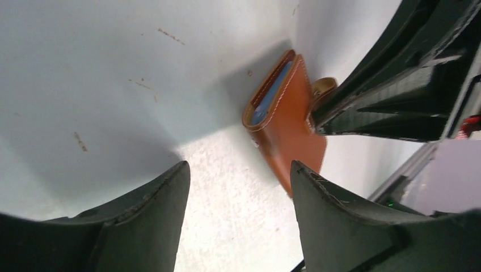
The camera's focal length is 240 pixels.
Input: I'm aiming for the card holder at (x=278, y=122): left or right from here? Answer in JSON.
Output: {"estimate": "right"}
